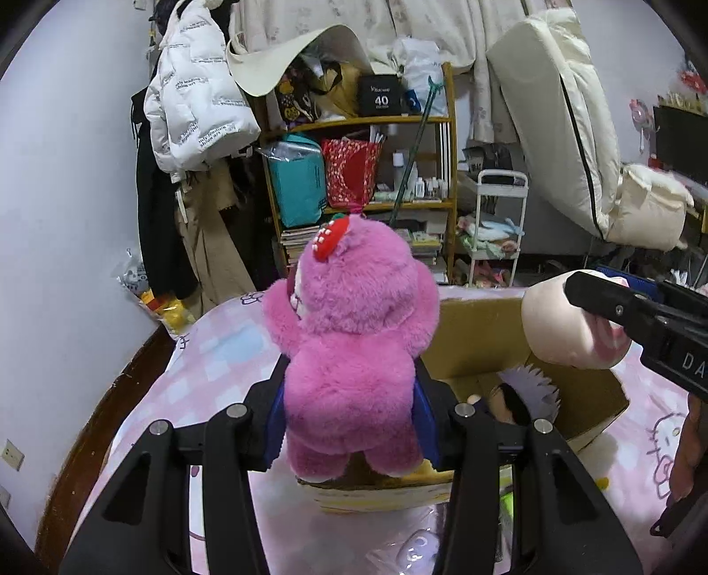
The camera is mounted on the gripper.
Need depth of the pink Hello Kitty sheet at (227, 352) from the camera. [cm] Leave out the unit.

36.9

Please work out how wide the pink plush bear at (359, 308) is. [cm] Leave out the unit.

5.7

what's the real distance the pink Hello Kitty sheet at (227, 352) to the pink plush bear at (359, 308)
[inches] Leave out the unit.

13.6

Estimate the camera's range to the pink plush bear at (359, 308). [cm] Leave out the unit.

9.1

